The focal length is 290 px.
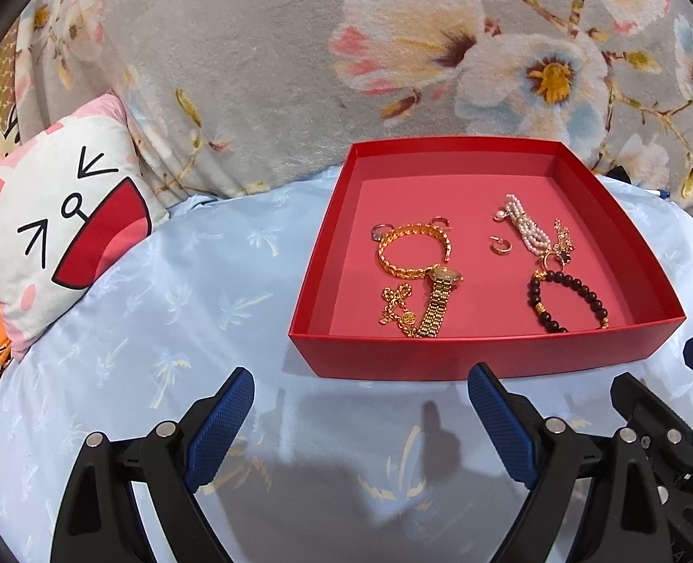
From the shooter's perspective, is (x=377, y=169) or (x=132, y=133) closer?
(x=377, y=169)

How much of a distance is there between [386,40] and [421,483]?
0.382 meters

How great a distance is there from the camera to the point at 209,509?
0.342ft

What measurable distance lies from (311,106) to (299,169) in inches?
3.85

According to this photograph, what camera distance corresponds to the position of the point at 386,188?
300mm

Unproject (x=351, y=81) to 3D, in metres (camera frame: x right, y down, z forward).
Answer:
(0.004, -0.236, 0.283)

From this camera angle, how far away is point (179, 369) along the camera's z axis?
18.3 centimetres

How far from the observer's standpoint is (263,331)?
0.656 feet

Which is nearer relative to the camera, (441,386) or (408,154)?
(441,386)

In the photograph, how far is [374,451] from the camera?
5.00 inches

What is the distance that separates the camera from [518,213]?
214 millimetres

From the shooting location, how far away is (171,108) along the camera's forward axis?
316 mm

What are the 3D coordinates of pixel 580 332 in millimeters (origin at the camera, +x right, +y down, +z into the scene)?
(108, 24, 100)

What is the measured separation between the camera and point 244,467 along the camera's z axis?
0.411ft

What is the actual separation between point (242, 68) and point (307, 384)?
361mm

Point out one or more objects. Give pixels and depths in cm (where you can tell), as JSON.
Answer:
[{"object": "dark bead bracelet", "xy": [568, 299]}, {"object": "gold chain bracelet", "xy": [412, 255]}, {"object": "shallow red box", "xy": [477, 356], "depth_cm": 12.3}, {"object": "grey floral blanket", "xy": [312, 73], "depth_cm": 27.9}, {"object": "gold watch", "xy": [440, 295], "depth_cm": 18.4}, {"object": "small gold ring", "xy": [499, 247]}]

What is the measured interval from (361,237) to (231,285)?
0.122m

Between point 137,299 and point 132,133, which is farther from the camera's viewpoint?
point 132,133
